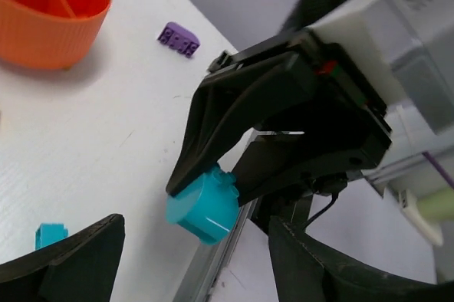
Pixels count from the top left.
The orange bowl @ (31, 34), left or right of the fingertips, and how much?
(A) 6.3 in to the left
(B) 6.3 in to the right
A
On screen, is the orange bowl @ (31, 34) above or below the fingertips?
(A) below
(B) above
B
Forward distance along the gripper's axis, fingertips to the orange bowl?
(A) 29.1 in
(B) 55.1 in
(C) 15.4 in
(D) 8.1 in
D
